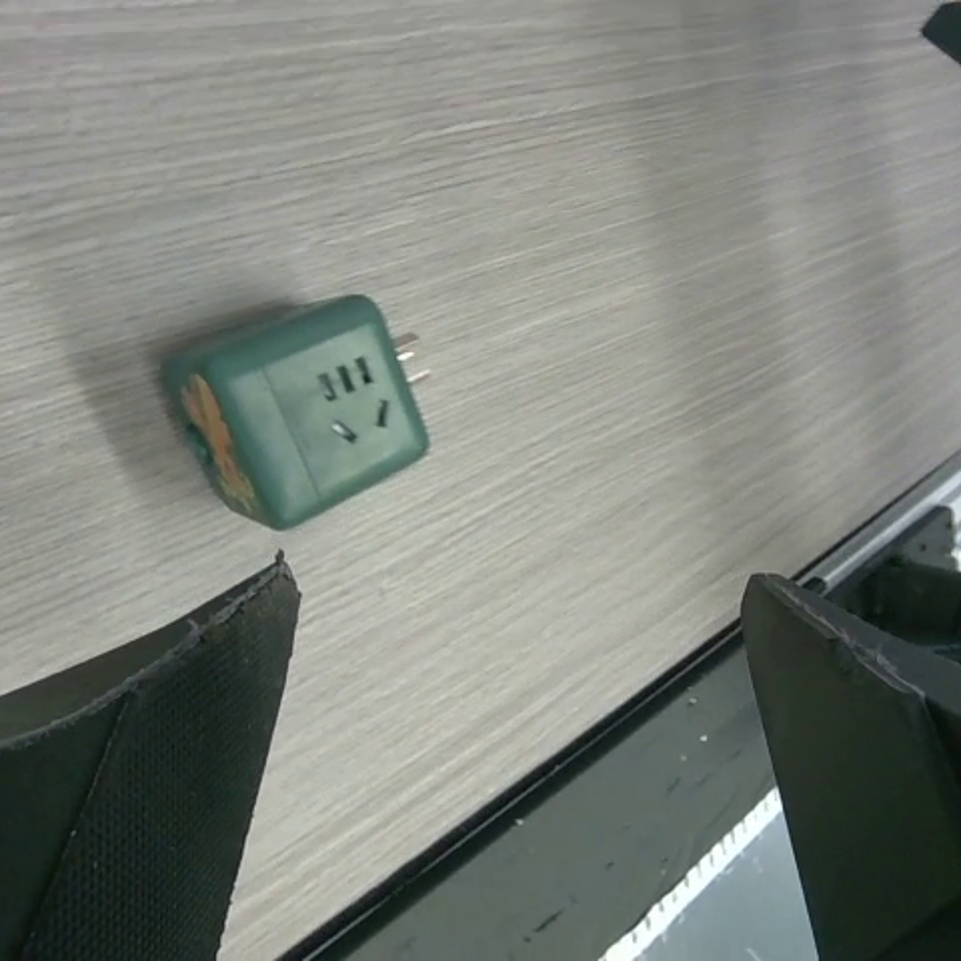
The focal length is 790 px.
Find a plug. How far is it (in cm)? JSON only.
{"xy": [299, 415], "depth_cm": 22.6}
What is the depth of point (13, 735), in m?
0.07
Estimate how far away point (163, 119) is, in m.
0.25
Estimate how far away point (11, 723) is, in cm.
7.6
